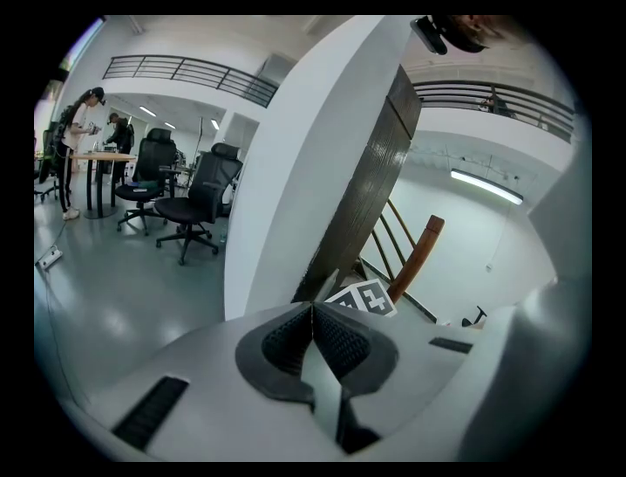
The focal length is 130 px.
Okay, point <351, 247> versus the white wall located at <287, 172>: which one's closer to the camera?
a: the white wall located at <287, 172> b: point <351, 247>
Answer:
a
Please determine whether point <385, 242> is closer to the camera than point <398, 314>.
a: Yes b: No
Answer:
b
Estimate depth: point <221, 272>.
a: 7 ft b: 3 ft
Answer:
b
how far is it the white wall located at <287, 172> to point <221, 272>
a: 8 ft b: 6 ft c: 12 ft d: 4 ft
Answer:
d
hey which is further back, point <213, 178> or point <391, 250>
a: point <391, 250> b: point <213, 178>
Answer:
a
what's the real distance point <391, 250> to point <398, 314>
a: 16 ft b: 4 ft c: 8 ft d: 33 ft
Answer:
b
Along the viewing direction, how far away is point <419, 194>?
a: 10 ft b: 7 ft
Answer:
b
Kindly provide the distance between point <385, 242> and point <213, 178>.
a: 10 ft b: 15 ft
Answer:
a
